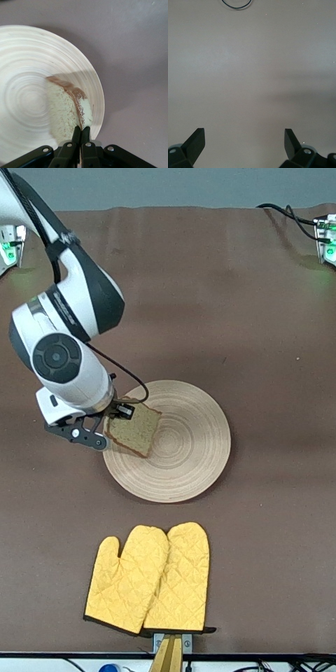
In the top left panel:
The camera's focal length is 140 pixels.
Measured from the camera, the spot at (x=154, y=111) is 303 mm away.
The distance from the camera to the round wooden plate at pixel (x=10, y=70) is 274 mm.
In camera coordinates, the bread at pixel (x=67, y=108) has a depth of 179 mm.
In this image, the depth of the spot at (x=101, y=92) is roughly 266 mm.
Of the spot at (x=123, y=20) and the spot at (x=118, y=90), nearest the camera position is the spot at (x=123, y=20).
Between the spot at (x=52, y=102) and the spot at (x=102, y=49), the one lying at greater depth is the spot at (x=102, y=49).
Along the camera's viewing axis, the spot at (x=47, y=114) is 295 mm out.
